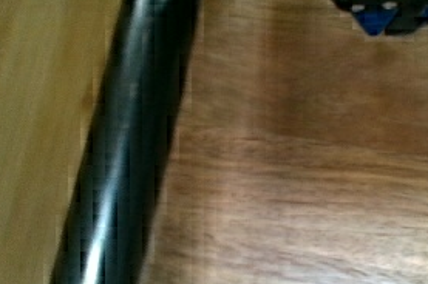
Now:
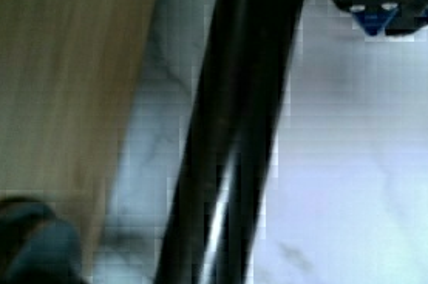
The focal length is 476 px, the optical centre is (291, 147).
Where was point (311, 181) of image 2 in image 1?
out of view
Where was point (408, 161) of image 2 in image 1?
out of view
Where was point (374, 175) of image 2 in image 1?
out of view
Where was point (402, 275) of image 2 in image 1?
out of view
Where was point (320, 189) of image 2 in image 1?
out of view
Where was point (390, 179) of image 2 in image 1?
out of view
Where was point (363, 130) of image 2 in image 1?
out of view
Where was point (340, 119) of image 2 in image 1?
out of view
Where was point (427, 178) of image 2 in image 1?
out of view
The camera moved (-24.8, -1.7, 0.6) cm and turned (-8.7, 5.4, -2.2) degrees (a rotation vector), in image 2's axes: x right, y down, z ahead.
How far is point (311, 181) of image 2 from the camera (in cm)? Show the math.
Same point in image 1: out of view, so can't triangulate
Depth by eye ≈ 19.6 cm
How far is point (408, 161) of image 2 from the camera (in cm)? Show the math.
Same point in image 1: out of view, so can't triangulate
Depth by eye ≈ 19.8 cm
